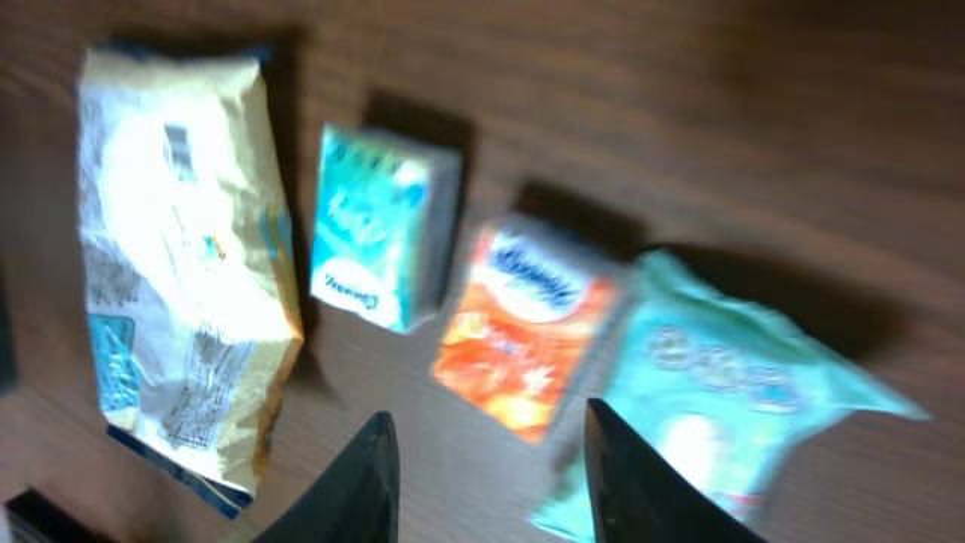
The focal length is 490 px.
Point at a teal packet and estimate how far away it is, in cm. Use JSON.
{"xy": [386, 175], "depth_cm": 17.7}
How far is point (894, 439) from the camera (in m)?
0.161
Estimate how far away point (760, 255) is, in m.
0.162
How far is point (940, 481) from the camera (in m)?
0.159
